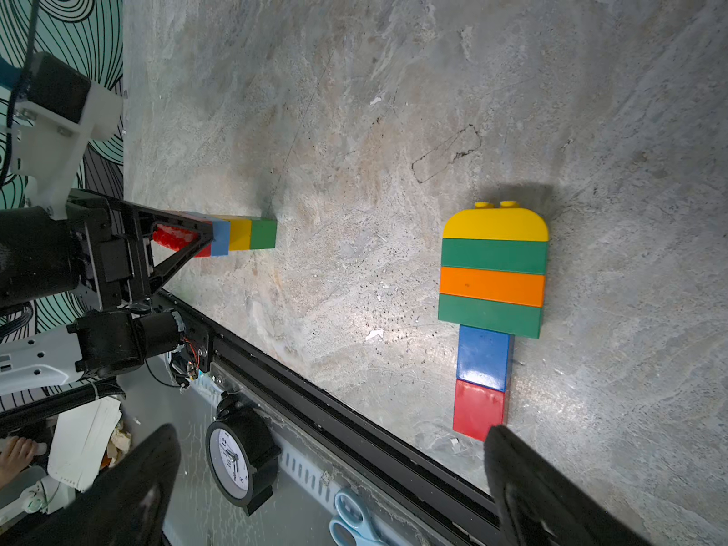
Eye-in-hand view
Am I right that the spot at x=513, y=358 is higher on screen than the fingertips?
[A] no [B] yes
B
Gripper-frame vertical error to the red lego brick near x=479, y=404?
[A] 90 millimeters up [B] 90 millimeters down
B
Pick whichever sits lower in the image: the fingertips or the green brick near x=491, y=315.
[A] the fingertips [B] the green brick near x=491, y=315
A
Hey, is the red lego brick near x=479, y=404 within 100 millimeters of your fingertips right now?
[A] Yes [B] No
B
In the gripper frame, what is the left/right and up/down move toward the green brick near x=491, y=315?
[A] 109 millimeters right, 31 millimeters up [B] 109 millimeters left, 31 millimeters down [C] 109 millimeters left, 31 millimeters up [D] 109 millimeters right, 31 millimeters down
D
